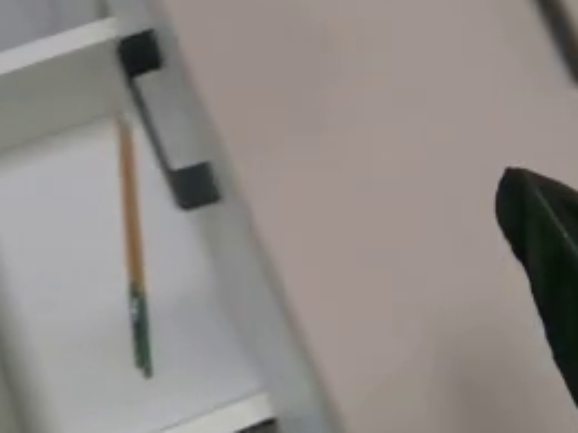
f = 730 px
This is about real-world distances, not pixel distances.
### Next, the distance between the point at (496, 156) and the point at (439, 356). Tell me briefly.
Somewhere around 0.077 metres.

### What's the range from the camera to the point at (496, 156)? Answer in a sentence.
That's 0.277 metres.

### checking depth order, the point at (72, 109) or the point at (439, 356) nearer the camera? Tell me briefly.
Going with the point at (439, 356).

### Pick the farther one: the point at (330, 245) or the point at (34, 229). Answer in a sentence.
That would be the point at (34, 229).

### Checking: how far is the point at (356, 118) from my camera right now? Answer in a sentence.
The depth is 0.267 metres.

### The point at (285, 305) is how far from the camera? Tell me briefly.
0.247 metres from the camera.

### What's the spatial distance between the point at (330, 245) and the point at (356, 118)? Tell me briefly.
Straight line: 0.049 metres.

